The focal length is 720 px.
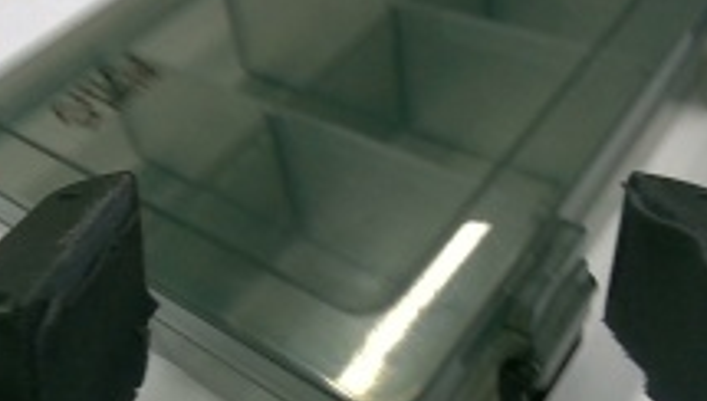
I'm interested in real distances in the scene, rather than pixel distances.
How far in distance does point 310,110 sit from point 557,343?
0.078 meters

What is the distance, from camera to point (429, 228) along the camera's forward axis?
145 mm

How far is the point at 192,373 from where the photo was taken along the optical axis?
155mm

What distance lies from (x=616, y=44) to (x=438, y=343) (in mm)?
82

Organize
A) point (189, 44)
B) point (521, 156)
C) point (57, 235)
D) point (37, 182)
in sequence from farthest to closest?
point (189, 44) → point (37, 182) → point (521, 156) → point (57, 235)

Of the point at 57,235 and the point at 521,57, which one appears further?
the point at 521,57

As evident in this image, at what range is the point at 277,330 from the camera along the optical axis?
11.1cm

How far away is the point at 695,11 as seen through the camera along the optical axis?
16.1 centimetres

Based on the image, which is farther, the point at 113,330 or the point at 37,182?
the point at 37,182

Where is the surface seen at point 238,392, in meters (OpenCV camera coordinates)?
(-0.023, 0.039, 0.142)

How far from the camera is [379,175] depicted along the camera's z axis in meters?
0.145

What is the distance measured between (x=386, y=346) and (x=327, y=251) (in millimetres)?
68

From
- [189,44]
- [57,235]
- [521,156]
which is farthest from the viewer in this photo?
[189,44]

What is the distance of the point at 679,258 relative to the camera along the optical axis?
0.087m

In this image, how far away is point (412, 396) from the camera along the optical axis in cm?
10.3

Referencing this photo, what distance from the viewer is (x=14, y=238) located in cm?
8.4

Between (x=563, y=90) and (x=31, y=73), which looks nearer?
(x=563, y=90)

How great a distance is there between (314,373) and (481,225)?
39 mm

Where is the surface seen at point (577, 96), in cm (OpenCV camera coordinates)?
(4.3, -2.0, 14.2)

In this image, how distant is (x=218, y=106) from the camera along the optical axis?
0.162 m

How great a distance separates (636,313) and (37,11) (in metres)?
0.274

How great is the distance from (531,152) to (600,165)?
14 mm

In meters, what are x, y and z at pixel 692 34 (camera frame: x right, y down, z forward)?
(0.073, -0.036, 0.159)
